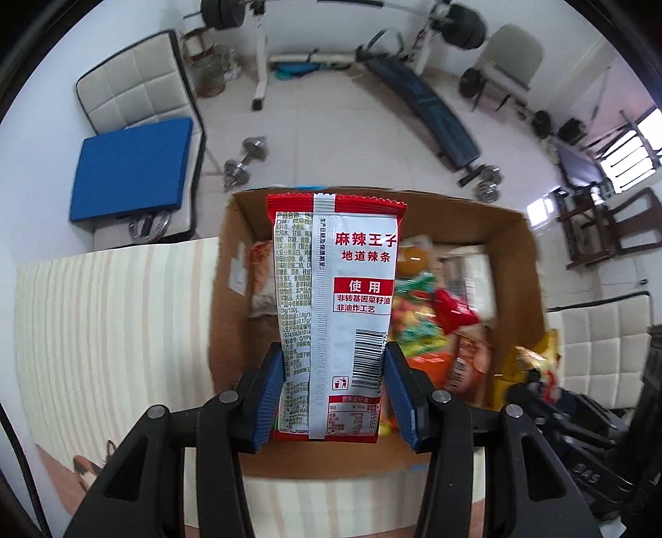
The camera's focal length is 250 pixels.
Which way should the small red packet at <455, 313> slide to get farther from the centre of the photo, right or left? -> right
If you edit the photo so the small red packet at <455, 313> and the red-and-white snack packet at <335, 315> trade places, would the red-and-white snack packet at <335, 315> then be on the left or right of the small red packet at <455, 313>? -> right
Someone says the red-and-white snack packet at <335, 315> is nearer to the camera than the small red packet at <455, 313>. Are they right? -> yes
